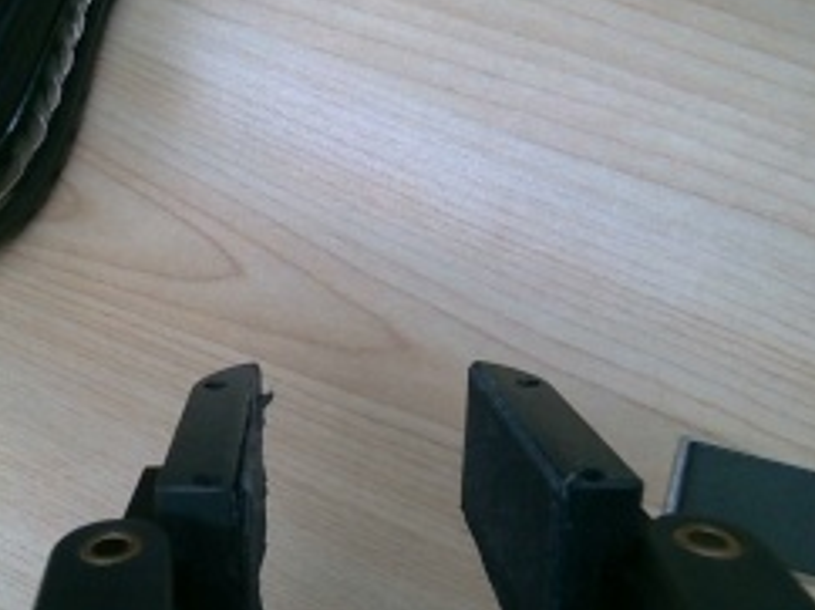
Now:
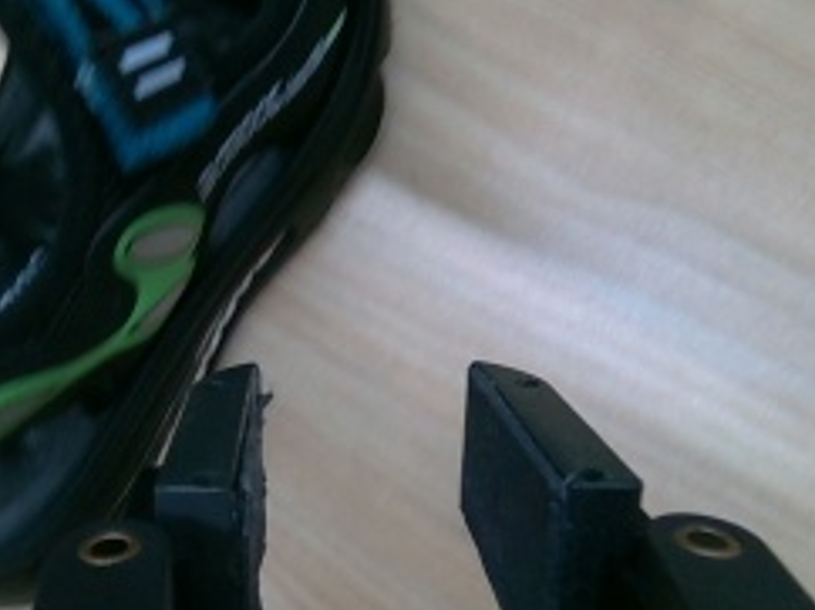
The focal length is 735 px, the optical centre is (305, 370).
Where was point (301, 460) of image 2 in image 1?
[196, 111]
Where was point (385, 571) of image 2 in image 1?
[290, 196]
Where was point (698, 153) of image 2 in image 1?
out of view
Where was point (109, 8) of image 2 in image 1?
out of view
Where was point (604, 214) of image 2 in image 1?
out of view
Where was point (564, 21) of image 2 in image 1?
out of view
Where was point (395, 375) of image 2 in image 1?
[276, 20]
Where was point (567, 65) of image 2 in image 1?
out of view
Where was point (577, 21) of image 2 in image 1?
out of view
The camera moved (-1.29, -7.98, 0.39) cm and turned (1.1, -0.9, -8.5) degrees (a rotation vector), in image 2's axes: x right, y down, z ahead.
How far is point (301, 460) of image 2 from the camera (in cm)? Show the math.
Same point in image 1: (196, 111)
Lens distortion: small
With the camera's turn undone = (196, 111) rotated by (-1.1, 0.9, 8.5) degrees = (246, 115)
Disparity in y = 115 − 460 = -345 px
Pixels from centre = 115 − 370 = -255 px
Depth = (focal length × move down − pixels from centre × move ahead) / disparity = (735 × (-7.98) − (-255) × 0.39) / (-345) = (-5865.3 − (-99.45)) / (-345) = -5765.85 / (-345) = 16.7 cm
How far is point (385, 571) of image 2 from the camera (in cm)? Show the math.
Same point in image 1: (290, 196)
Lens distortion: small
With the camera's turn undone = (290, 196) rotated by (-1.1, 0.9, 8.5) degrees = (326, 211)
Disparity in y = 211 − 571 = -360 px
Pixels from centre = 211 − 370 = -159 px
Depth = (focal length × move down − pixels from centre × move ahead) / disparity = (735 × (-7.98) − (-159) × 0.39) / (-360) = (-5865.3 − (-62.01)) / (-360) = -5803.29 / (-360) = 16.1 cm
